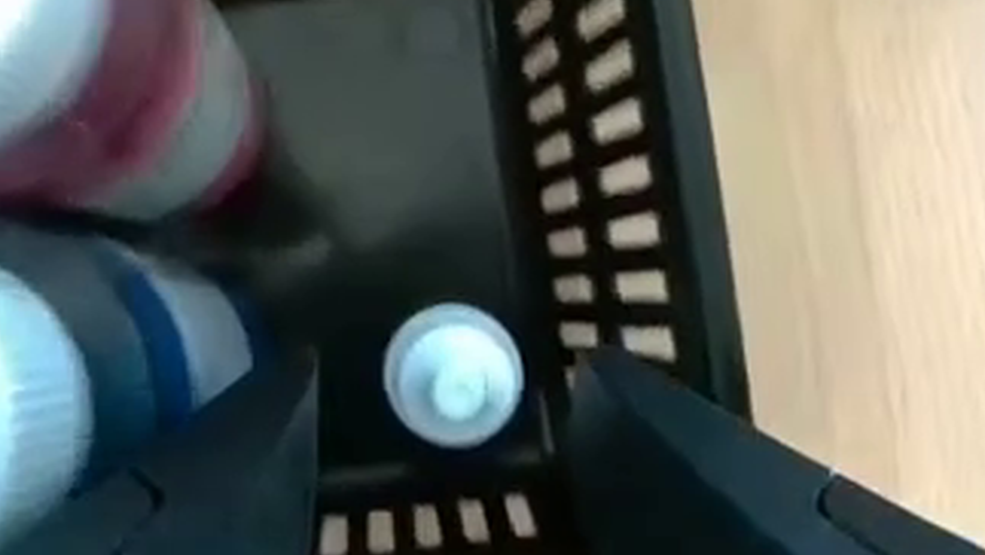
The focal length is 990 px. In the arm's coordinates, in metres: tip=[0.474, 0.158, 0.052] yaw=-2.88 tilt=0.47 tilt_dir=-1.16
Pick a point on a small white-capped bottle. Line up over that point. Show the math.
Small white-capped bottle: at (452, 382)
Where the gripper would land: (441, 385)
Offset right in the picture ≈ 0.001 m
Offset up in the picture ≈ 0.001 m
Picture right, in the arm's axes = (cos(yaw), sin(yaw)) = (cos(-2.88), sin(-2.88)) = (-0.966, -0.259)
Picture up, in the arm's axes = (-sin(yaw), cos(yaw)) = (0.259, -0.966)
Move = offset right × picture right + offset up × picture up = 0.001 × (-0.966, -0.259) + 0.001 × (0.259, -0.966) = (-0.001, -0.001) m
Target = tip + move = (0.474, 0.158) + (-0.001, -0.001) = (0.473, 0.157) m
Distance to move = √((-0.001)² + (-0.001)²) = 0.001 m
Lined up already (within 0.02 m)? 0.001 < 0.02, so yes
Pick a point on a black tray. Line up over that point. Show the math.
Black tray: at (590, 117)
Where the gripper would land: (441, 385)
Offset right in the picture ≈ 0.019 m
Offset up in the picture ≈ 0.034 m
Picture right, in the arm's axes = (cos(yaw), sin(yaw)) = (cos(-2.88), sin(-2.88)) = (-0.966, -0.259)
Picture up, in the arm's axes = (-sin(yaw), cos(yaw)) = (0.259, -0.966)
Move = offset right × picture right + offset up × picture up = 0.019 × (-0.966, -0.259) + 0.034 × (0.259, -0.966) = (-0.010, -0.038) m
Target = tip + move = (0.474, 0.158) + (-0.010, -0.038) = (0.464, 0.120) m
Distance to move = √((-0.010)² + (-0.038)²) = 0.039 m
Lined up already (within 0.02 m)? 0.039 ≥ 0.02, so no
